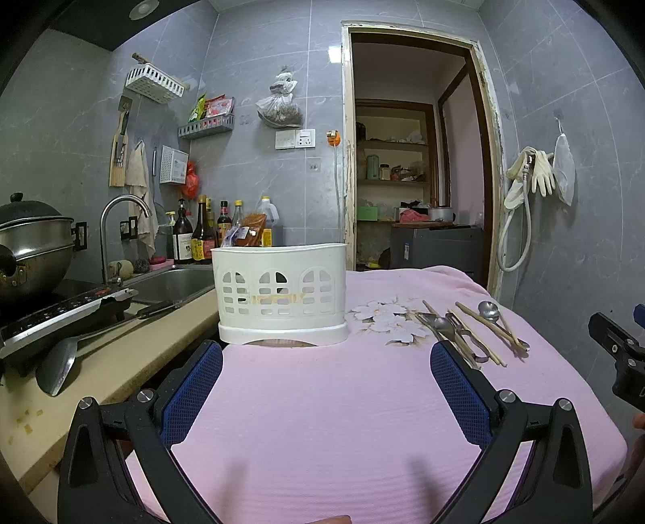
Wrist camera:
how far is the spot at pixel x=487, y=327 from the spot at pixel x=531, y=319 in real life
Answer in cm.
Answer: Approximately 80.1 centimetres.
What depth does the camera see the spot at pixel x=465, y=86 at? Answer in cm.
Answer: Approximately 118.3 centimetres.
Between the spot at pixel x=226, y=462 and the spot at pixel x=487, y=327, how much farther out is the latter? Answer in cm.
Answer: Approximately 20.3 centimetres.
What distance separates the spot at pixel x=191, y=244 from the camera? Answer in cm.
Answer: Approximately 86.5 centimetres.
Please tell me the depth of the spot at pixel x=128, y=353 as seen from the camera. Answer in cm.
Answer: Approximately 24.5 centimetres.
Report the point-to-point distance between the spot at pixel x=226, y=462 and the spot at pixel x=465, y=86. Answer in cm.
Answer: Approximately 211.7 centimetres.
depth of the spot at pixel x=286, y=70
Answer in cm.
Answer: Approximately 86.4 centimetres.
